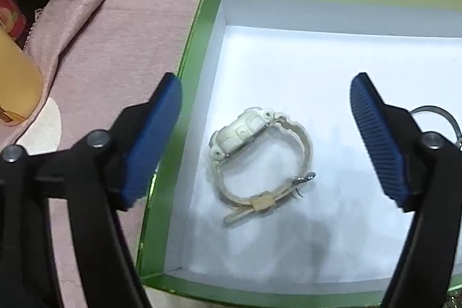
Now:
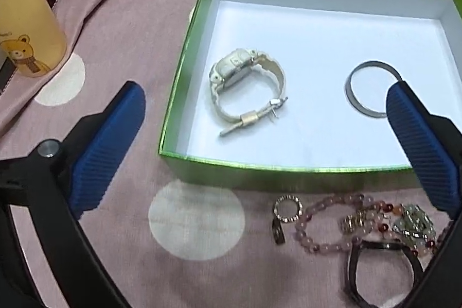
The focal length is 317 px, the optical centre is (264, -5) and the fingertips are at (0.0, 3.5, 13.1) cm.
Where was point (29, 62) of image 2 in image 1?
out of view
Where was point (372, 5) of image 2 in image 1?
[419, 25]
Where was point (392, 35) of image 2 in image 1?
[442, 62]
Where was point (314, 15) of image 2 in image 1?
[347, 41]
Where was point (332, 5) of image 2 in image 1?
[368, 25]
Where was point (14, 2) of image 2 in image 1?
out of view
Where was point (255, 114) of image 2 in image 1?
[271, 198]
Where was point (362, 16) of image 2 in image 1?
[405, 39]
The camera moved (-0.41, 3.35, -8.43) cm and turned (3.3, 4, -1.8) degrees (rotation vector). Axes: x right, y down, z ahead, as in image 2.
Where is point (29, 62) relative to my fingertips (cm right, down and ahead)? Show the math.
Match in image 1: out of view, so can't triangulate
Estimated depth ≈ 24.1 cm
Right of the camera ≈ -22.9 cm
Down from the camera ≈ 6.6 cm
Offset = (right, down, depth) − fingertips = (-22.9, 6.6, 24.1) − (0.0, 3.5, 13.1) = (-22.9, 3.1, 11.0) cm
Would the fingertips close on that exact spot? no
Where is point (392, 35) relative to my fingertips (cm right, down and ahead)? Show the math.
Match in image 1: (442, 62)
Lens distortion: too large to triangulate
Estimated depth ≈ 33.0 cm
Right of the camera ≈ 14.2 cm
Down from the camera ≈ 4.4 cm
Offset = (right, down, depth) − fingertips = (14.2, 4.4, 33.0) − (0.0, 3.5, 13.1) = (14.2, 0.9, 19.9) cm
Would the fingertips close on that exact spot? no
